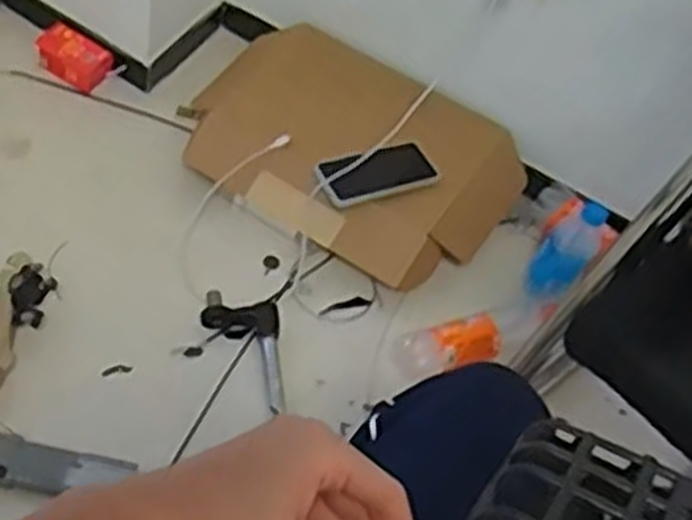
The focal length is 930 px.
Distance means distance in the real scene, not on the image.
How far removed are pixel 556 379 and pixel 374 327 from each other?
24.6 cm

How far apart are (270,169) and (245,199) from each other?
5.4 cm

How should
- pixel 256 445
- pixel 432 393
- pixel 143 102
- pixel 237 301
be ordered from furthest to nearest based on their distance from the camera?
pixel 143 102 → pixel 237 301 → pixel 432 393 → pixel 256 445

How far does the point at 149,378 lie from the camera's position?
1.175 m

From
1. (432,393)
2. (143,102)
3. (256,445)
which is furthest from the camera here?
(143,102)

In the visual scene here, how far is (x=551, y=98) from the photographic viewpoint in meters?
1.413

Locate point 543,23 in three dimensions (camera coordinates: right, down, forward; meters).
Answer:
(0.257, -0.314, 1.368)

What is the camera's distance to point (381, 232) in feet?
4.241

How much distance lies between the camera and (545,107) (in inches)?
56.03

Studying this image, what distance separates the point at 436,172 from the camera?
4.338 feet

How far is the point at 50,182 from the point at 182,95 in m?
0.266

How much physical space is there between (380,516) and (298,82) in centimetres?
100.2

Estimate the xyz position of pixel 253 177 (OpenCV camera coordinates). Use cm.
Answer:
(-13.1, -11.4, 131.8)

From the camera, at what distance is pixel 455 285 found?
135.5cm

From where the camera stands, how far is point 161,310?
120.7 centimetres

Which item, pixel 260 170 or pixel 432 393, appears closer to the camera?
pixel 432 393

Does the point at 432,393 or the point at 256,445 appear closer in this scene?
the point at 256,445

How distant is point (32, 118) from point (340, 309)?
54.3cm

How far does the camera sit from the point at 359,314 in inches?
50.90

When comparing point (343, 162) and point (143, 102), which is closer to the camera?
point (343, 162)

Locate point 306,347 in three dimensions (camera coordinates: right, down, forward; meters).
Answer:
(-0.054, 0.118, 1.262)

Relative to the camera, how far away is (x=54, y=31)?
1.417m

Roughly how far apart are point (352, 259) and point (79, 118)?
46.8cm
